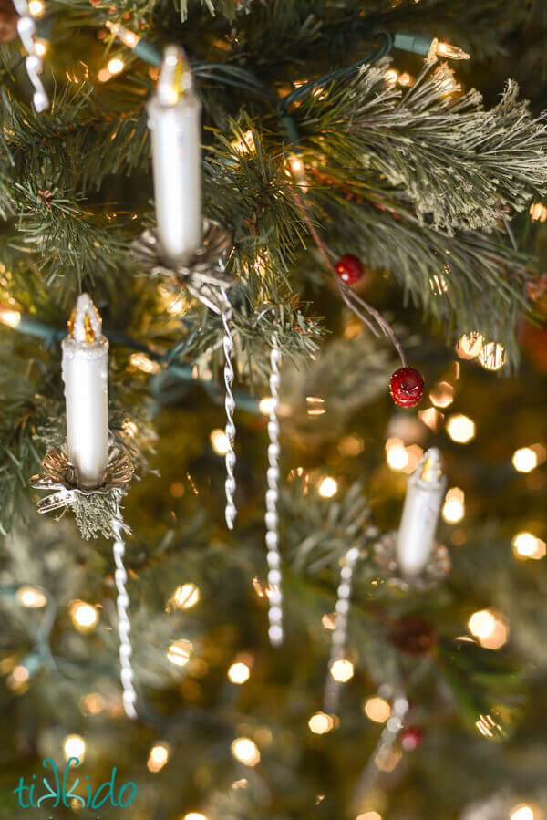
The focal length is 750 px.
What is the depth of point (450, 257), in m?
0.45
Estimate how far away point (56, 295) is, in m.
0.50
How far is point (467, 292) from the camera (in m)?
0.46
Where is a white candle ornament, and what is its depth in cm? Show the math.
Location: (177, 159)
Edges: (173, 46), (182, 263)
Size in the image = √((182 - 173)² + (263 - 46)²) = 217 px
True size ≈ 9.8 cm
Distance = focal length × true size / size in the image = 750 × 9.8 / 217 = 33.9 cm
